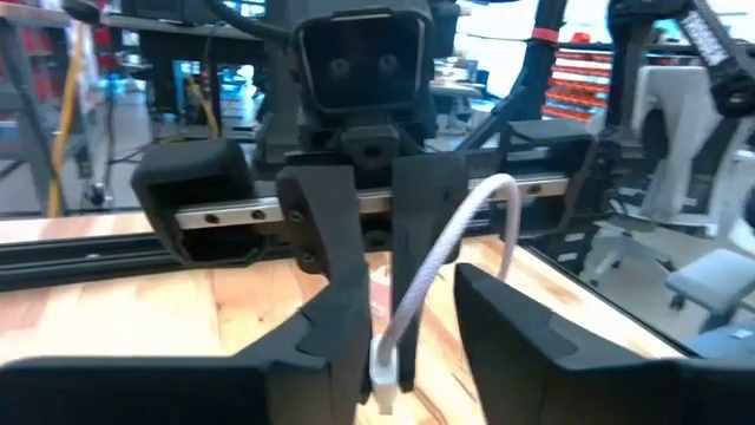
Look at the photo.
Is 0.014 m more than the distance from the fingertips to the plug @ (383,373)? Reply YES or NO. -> NO
